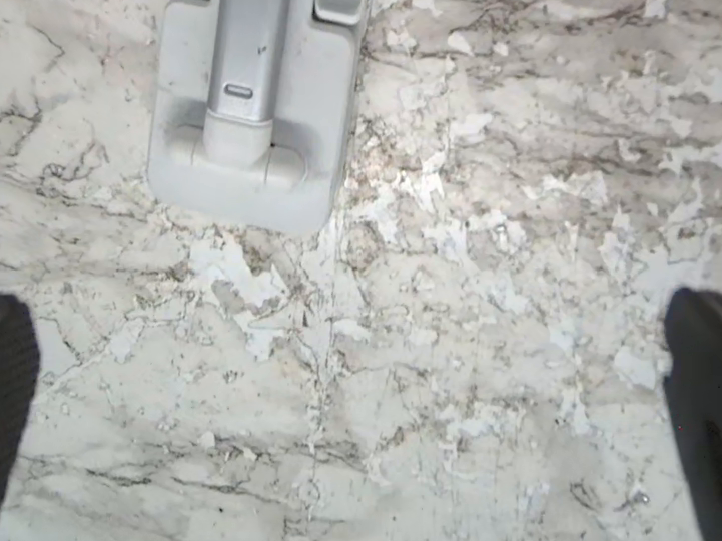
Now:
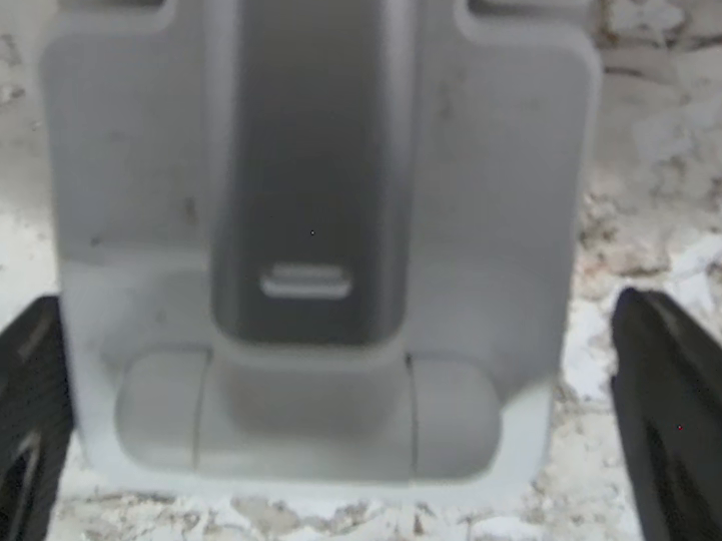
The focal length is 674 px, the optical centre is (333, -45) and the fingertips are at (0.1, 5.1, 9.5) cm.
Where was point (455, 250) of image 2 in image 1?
[299, 109]
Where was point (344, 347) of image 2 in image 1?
[245, 116]
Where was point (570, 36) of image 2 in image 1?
[346, 34]
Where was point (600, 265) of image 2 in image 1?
[389, 162]
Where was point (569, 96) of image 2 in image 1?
[342, 56]
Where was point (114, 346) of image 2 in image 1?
[169, 124]
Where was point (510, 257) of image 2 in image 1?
[320, 117]
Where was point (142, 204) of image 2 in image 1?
[189, 71]
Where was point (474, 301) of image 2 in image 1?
[304, 132]
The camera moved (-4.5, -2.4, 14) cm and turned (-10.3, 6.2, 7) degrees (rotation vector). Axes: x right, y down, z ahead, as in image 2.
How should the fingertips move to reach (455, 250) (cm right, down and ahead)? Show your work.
Same point in image 1: (299, 109)
Lens distortion: small
Corrected for the turn = (299, 109) rotated by (10.3, -6.2, -7) degrees = (238, -6)
Disparity in y = -6 - 250 = -256 px
Pixels from centre = -6 - (-45) = 39 px
Depth = (focal length * move down - pixels from centre * move ahead) / disparity = (674 * (-2.4) - 39 * 14) / (-256) = (-1617.6 - 546) / (-256) = -2163.6 / (-256) = 8.5 cm
Right of the camera: about 1.5 cm
Down from the camera: about 3.5 cm
From the fingertips = (right, down, depth) - fingertips = (1.5, 3.5, 8.5) - (0.1, 5.1, 9.5) = (1.4, -1.6, -1.0) cm
Between the fingers? no
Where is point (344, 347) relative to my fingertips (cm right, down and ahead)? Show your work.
Same point in image 1: (245, 116)
Lens distortion: small
Corrected for the turn = (245, 116) rotated by (10.3, -6.2, -7) degrees = (186, 8)
Disparity in y = 8 - 347 = -339 px
Pixels from centre = 8 - (-45) = 53 px
Depth = (focal length * move down - pixels from centre * move ahead) / disparity = (674 * (-2.4) - 53 * 14) / (-339) = (-1617.6 - 742) / (-339) = -2359.6 / (-339) = 7.0 cm
Right of the camera: about 0.1 cm
Down from the camera: about 3.8 cm
From the fingertips = (right, down, depth) - fingertips = (0.1, 3.8, 7.0) - (0.1, 5.1, 9.5) = (0.0, -1.3, -2.5) cm
Between the fingers? no
